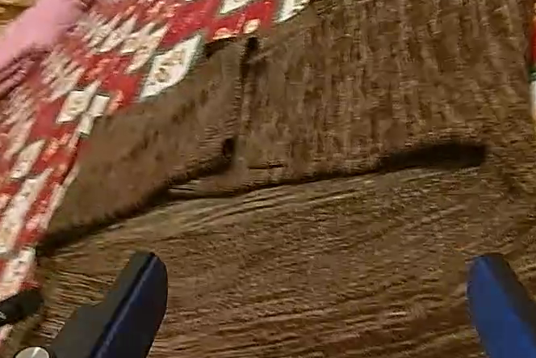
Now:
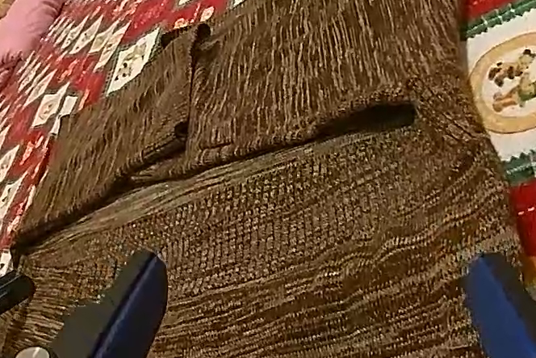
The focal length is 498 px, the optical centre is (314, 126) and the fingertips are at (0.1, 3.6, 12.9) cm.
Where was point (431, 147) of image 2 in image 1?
[503, 192]
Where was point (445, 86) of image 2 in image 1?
[521, 132]
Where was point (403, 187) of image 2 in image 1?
[472, 230]
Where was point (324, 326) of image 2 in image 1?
out of view
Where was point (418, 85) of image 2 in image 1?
[495, 129]
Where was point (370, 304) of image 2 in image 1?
[441, 347]
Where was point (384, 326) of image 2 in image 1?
out of view
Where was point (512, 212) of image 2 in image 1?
out of view
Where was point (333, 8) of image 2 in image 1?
[394, 36]
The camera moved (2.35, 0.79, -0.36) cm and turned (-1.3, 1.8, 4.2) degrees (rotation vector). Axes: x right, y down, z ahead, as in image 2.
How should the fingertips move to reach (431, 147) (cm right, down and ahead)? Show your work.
Match in image 1: (503, 192)
Lens distortion: too large to triangulate
Depth by eye ≈ 18.7 cm
Right of the camera = (x - centre x) * depth / focal length = (431 - 314) * 18.7 / 498 = 4.4 cm
Down from the camera = (y - centre y) * depth / focal length = (147 - 126) * 18.7 / 498 = 0.8 cm
Offset = (right, down, depth) - fingertips = (4.4, 0.8, 18.7) - (0.1, 3.6, 12.9) = (4.3, -2.8, 5.8) cm
Between the fingers? no
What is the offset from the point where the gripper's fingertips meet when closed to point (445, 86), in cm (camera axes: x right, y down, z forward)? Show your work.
Match in image 1: (521, 132)
Lens distortion: too large to triangulate
Depth by eye ≈ 19.0 cm
Right of the camera ≈ 5.2 cm
Down from the camera ≈ -1.6 cm
Offset = (right, down, depth) - fingertips = (5.2, -1.6, 19.0) - (0.1, 3.6, 12.9) = (5.1, -5.2, 6.1) cm
Between the fingers? no
